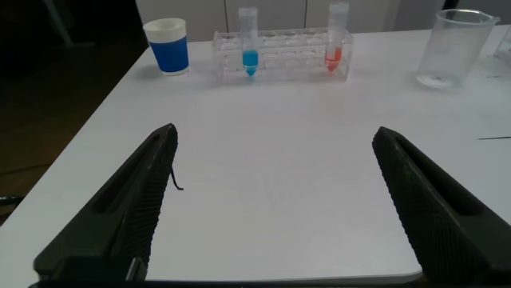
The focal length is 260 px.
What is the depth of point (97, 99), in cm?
197.8
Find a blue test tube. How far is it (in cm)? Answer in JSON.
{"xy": [247, 12], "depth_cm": 41.4}
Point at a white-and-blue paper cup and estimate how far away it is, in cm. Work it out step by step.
Position in the image: (165, 30)
Edges: (164, 18), (167, 74)
Apparent size = sqrt((167 - 164)**2 + (74 - 18)**2) = 56 px
Actual size ~ 10.6 cm
Distance from the camera = focal length * actual size / apparent size = 260 * 10.6 / 56 = 49.2 cm
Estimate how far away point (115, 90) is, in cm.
48.1
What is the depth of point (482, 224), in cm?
6.7
